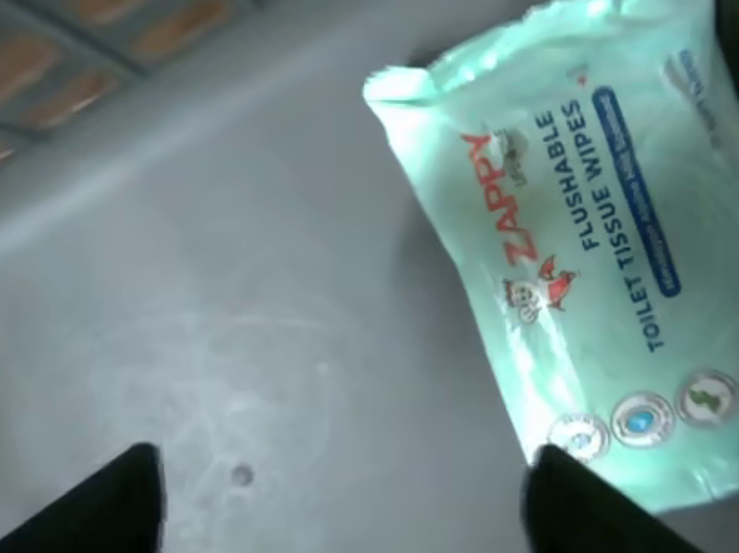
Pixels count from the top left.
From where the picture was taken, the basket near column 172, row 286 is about 7.2 in away.
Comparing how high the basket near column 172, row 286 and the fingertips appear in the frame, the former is higher.
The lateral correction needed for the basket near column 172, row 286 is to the left.
